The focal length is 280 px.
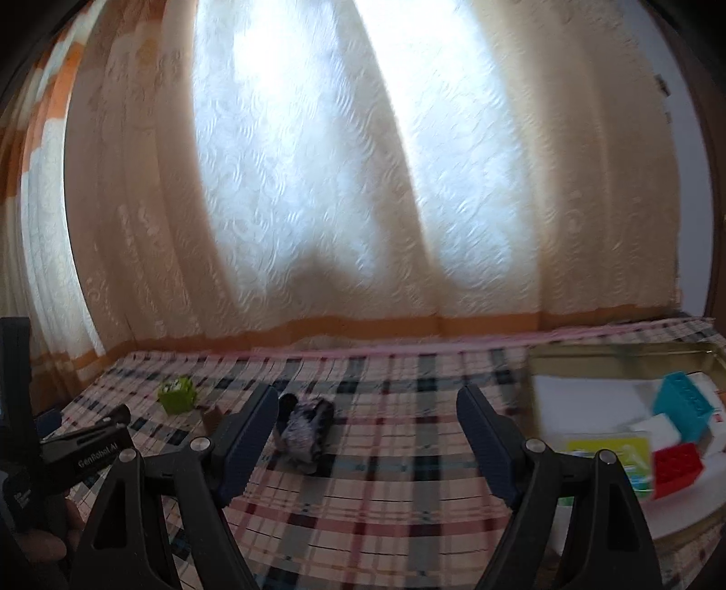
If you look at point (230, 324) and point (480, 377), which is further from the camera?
point (230, 324)

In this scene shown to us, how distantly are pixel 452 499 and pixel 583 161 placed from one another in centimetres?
38.7

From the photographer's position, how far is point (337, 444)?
21.9 centimetres

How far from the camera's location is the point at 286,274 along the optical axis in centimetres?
37.7

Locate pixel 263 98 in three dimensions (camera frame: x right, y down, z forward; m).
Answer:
(-0.131, -0.276, 0.261)

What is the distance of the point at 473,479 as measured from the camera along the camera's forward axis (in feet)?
0.540

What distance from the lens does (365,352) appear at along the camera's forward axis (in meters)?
0.353

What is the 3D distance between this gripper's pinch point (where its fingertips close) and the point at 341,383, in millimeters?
182

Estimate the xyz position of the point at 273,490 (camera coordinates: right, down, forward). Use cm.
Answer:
(-7.1, 13.7, 17.5)

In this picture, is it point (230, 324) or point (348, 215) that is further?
point (230, 324)

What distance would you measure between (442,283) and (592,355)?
19.7 cm

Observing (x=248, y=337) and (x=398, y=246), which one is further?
(x=248, y=337)

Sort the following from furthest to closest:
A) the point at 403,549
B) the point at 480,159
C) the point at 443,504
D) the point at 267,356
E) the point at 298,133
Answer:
1. the point at 267,356
2. the point at 298,133
3. the point at 480,159
4. the point at 443,504
5. the point at 403,549

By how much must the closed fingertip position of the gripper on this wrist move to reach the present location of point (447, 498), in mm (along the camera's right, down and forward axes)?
(55, 91, 26)

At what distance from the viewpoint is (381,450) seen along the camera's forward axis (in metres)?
0.208

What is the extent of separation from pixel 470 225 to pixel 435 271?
71mm

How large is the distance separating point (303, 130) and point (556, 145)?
0.315 meters

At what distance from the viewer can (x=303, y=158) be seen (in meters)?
0.308

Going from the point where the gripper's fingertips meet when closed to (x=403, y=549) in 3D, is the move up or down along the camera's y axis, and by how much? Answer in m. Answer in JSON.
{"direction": "down", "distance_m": 0.107}

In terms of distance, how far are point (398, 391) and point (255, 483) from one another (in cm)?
16.6

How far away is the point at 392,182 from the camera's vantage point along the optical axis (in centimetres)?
27.4

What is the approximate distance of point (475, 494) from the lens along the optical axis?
15.2 cm

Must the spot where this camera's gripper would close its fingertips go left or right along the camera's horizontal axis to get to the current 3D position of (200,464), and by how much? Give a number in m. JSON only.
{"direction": "left", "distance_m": 0.048}

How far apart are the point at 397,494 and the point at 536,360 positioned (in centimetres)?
16.9

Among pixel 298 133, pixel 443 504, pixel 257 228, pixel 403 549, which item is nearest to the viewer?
pixel 403 549

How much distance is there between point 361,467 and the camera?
0.635ft

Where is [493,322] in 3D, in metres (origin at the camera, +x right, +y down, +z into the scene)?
(0.167, 0.013, 0.339)
